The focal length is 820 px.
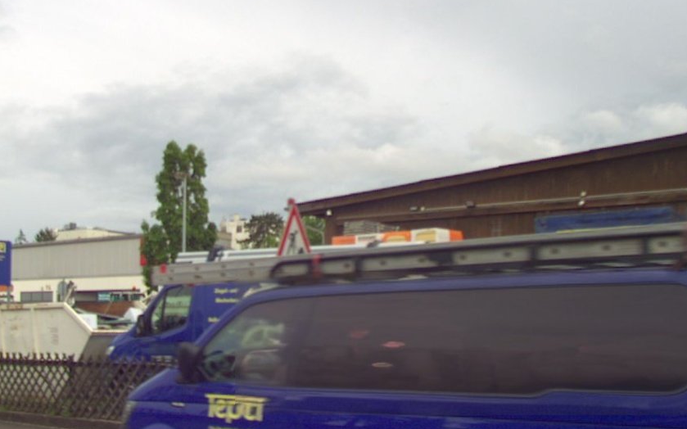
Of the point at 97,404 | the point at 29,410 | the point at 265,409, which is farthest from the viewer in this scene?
the point at 29,410

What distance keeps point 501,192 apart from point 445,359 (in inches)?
743

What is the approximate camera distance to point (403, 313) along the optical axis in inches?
214

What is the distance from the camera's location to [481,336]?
5.14m

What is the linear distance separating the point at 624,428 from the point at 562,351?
54 cm

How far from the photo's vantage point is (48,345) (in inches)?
533

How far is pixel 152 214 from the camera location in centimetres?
3738

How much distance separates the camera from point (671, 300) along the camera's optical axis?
4.70 m

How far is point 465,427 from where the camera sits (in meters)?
4.99

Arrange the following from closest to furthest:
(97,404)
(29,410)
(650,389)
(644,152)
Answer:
(650,389), (97,404), (29,410), (644,152)

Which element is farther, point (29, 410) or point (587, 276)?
point (29, 410)

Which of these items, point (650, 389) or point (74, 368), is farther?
point (74, 368)

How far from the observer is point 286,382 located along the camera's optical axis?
574 cm

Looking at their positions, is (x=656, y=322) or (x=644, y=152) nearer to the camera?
(x=656, y=322)

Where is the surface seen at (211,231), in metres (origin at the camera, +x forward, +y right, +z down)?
(38.12, -6.20, 0.74)

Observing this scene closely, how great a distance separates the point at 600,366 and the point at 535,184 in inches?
747

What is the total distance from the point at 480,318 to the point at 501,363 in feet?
0.96

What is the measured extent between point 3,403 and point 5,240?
567cm

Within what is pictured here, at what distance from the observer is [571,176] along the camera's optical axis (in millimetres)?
22915

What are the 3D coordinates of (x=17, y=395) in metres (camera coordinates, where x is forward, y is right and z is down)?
(13.73, -5.82, 3.11)

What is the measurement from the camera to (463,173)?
79.1ft

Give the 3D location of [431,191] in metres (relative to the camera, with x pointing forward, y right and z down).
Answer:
(24.83, 2.45, -0.60)

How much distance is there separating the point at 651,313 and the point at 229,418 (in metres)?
2.90
